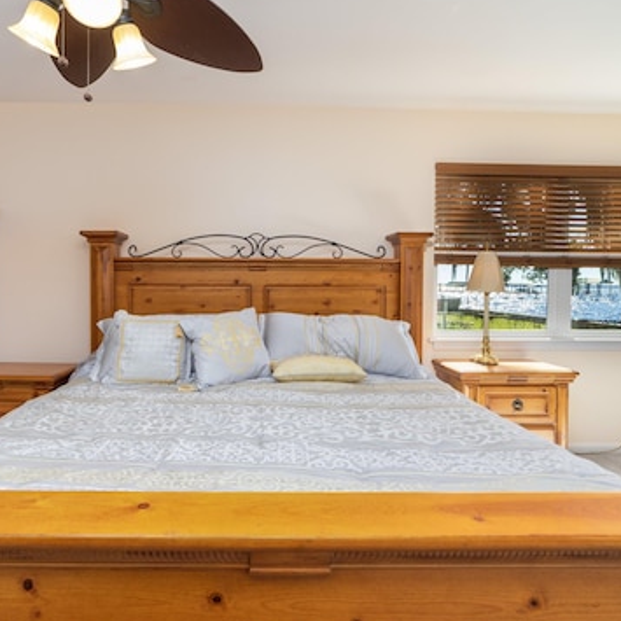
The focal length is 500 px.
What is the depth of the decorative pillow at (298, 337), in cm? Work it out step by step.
Edges: (263, 337), (323, 337)
True span ≈ 33.2 cm
Span in the image = 323 - 263 = 60 px
Distance from the camera = focal length · true span / span in the image = 500 · 33.2 / 60 = 276.7 cm
